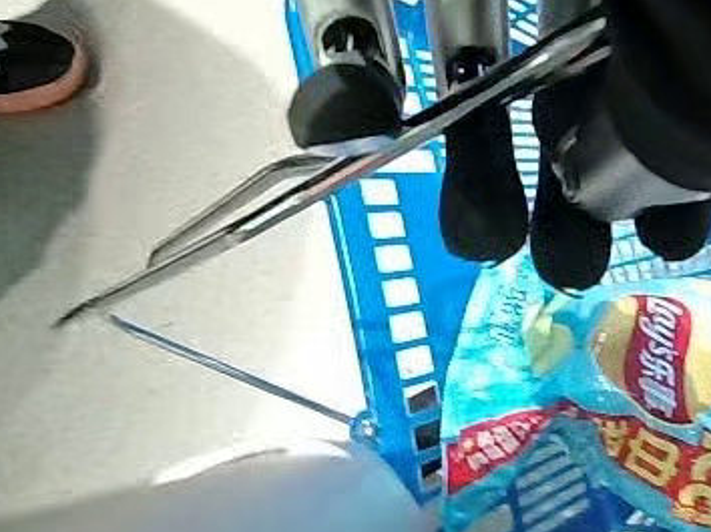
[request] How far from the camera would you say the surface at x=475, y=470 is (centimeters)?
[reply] 25.4 cm.
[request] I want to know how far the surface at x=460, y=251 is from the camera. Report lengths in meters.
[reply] 0.123 m.
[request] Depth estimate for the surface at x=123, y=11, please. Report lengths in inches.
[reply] 29.6 in.
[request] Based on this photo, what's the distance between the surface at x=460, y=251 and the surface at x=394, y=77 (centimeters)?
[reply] 3.6 cm.
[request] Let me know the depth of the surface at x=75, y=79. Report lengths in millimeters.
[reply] 720 mm.
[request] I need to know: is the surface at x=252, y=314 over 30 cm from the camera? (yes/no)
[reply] Yes.
